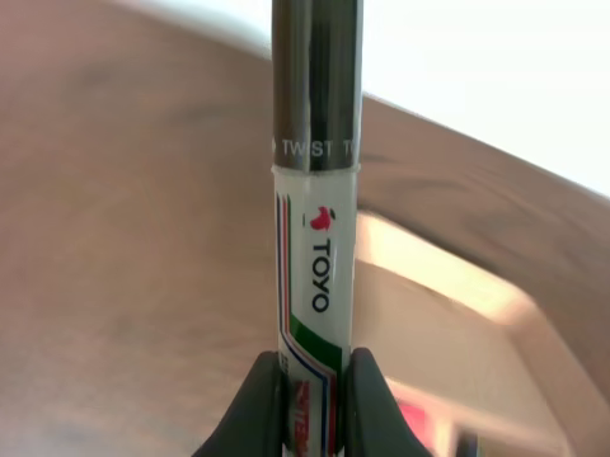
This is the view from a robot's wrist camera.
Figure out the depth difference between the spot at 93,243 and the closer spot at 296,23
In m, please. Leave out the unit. 0.227
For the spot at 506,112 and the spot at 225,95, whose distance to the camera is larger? spot at 506,112
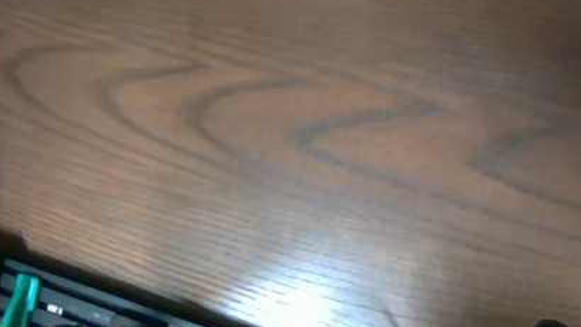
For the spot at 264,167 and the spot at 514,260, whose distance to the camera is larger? spot at 264,167
